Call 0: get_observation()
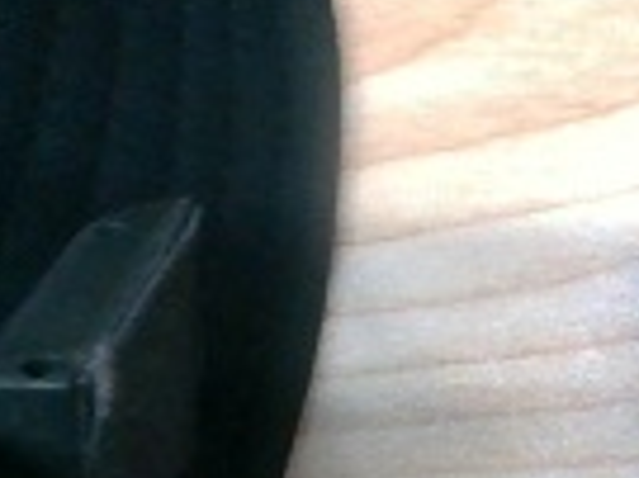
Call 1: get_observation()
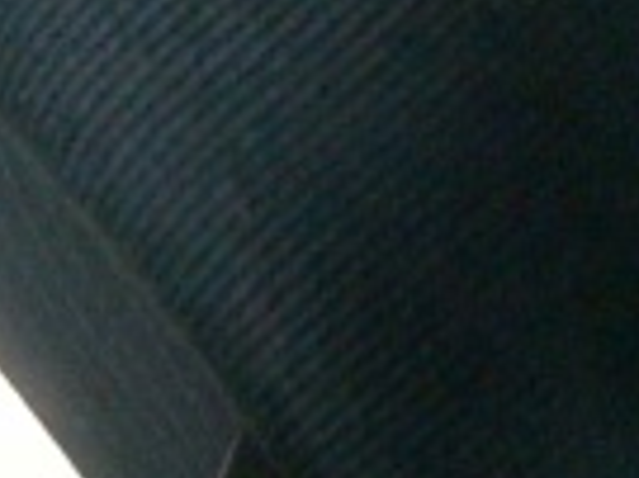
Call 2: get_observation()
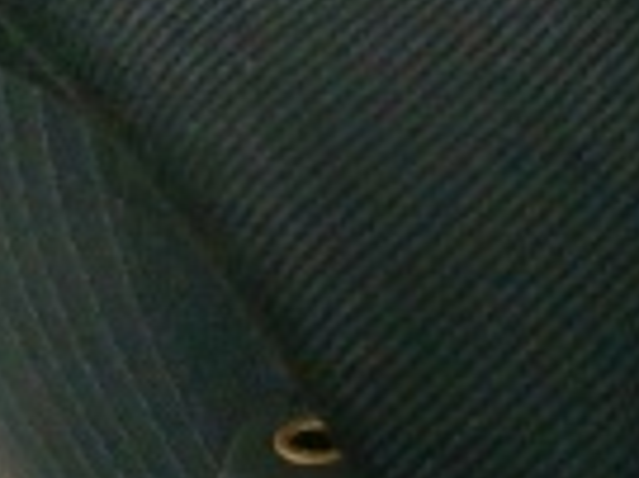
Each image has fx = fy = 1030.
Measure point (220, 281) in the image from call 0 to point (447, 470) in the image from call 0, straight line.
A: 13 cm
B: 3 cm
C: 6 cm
B: 3 cm
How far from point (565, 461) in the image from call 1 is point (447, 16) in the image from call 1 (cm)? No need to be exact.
3 cm
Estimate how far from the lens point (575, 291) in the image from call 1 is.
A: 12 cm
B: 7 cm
B: 7 cm
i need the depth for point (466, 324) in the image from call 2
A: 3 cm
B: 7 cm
B: 7 cm
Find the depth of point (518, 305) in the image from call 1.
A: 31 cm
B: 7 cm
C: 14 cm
B: 7 cm
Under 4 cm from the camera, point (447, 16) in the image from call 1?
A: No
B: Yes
A: No
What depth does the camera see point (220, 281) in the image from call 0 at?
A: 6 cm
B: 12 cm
B: 12 cm
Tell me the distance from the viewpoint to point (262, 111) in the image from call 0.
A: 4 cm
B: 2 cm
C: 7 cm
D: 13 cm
D: 13 cm
